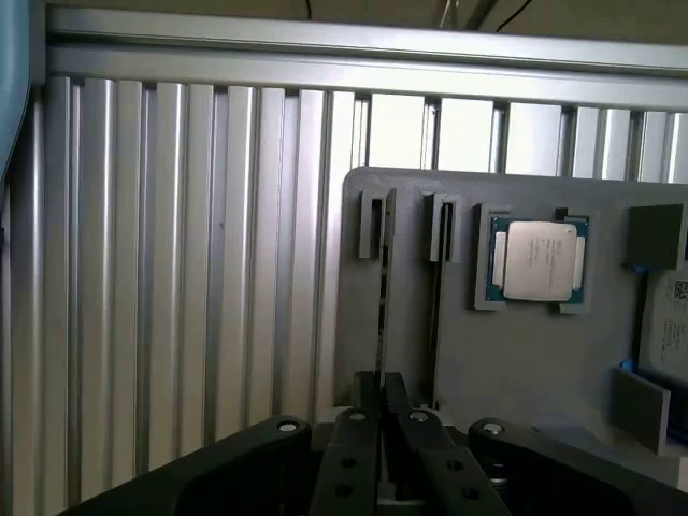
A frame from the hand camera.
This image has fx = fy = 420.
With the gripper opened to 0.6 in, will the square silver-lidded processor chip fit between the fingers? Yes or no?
no

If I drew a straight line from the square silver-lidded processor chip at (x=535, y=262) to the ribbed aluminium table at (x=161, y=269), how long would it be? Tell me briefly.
Approximately 8.1 in.

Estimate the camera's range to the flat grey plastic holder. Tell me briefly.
Roughly 9.5 in from the viewpoint.

